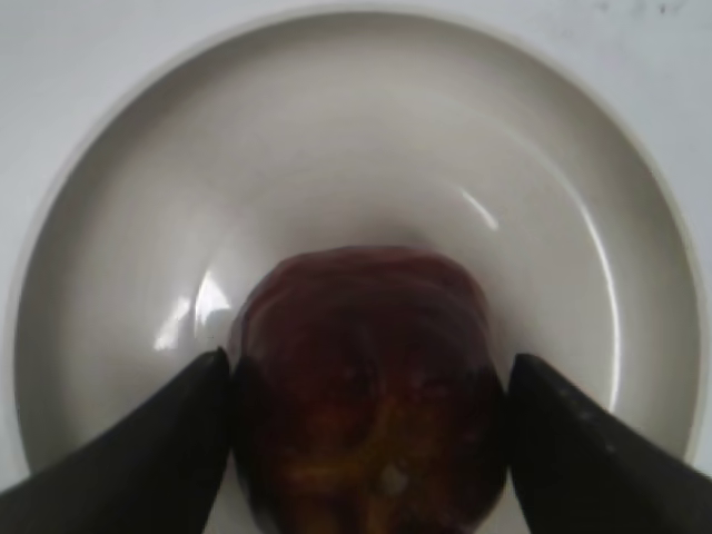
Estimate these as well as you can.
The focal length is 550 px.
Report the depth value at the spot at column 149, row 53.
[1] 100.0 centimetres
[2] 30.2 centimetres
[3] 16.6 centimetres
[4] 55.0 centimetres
3
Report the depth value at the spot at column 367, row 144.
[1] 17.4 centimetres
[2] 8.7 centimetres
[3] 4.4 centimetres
1
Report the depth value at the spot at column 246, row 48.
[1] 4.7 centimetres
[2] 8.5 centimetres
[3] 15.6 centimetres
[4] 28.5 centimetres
3
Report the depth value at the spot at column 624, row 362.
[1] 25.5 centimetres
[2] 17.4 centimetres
2
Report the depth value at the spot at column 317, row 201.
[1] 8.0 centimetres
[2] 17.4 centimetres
2
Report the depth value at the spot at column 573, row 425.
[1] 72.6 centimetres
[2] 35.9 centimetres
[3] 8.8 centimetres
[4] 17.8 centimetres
3
